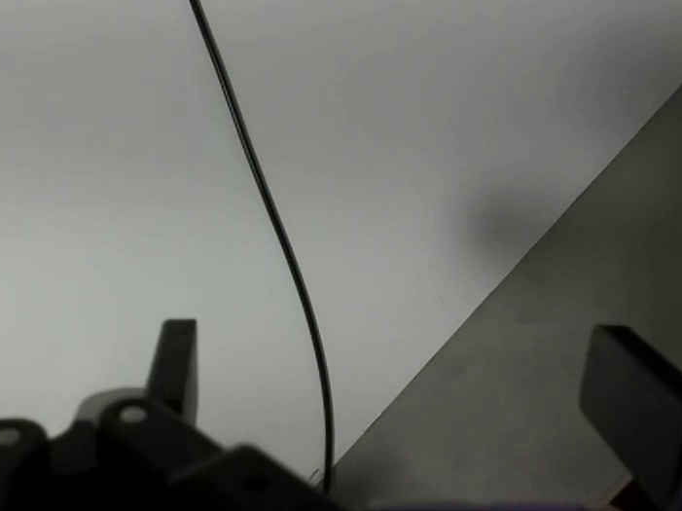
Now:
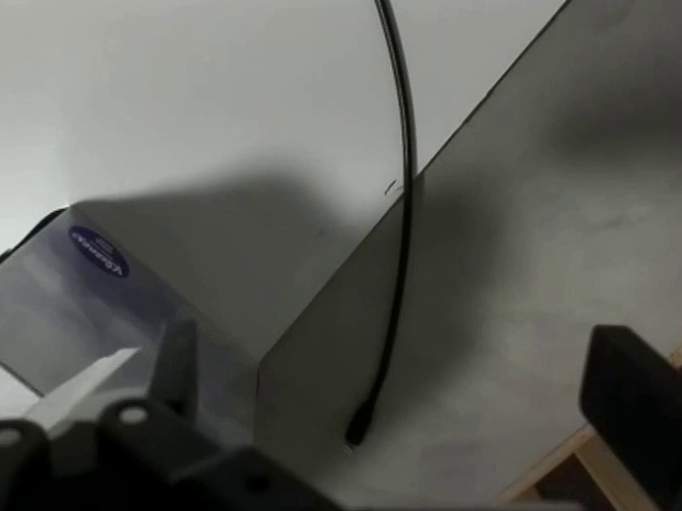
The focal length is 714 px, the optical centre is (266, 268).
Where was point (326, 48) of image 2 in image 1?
[279, 372]
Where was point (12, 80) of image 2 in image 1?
[37, 378]
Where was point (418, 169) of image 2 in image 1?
[337, 461]
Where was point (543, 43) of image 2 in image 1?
[421, 380]
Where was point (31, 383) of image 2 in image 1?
out of view
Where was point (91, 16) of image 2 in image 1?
[111, 337]
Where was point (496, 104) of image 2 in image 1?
[391, 418]
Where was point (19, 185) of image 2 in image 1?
hidden
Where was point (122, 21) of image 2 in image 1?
[134, 343]
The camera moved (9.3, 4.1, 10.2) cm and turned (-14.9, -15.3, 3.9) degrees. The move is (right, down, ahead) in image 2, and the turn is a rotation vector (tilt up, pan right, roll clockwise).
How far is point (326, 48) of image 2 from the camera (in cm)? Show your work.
In image 1: (279, 372)
Lens distortion: small
With the camera's turn undone = (279, 372) rotated by (14.9, 15.3, -3.9) degrees = (477, 177)
Disparity in x = 477 - 326 = 151 px
Pixels from centre = 477 - 266 = 211 px
Depth = (focal length * move right - pixels from centre * move ahead) / disparity = (714 * 9.3 - 211 * 10.2) / 151 = (6640.2 - 2152.2) / 151 = 4488 / 151 = 29.7 cm
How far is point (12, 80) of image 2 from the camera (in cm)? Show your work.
In image 1: (37, 378)
Lens distortion: small
With the camera's turn undone = (37, 378) rotated by (14.9, 15.3, -3.9) degrees = (238, 198)
Disparity in x = 238 - 12 = 226 px
Pixels from centre = 238 - 266 = -28 px
Depth = (focal length * move right - pixels from centre * move ahead) / disparity = (714 * 9.3 - (-28) * 10.2) / 226 = (6640.2 - (-285.6)) / 226 = 6925.8 / 226 = 30.6 cm
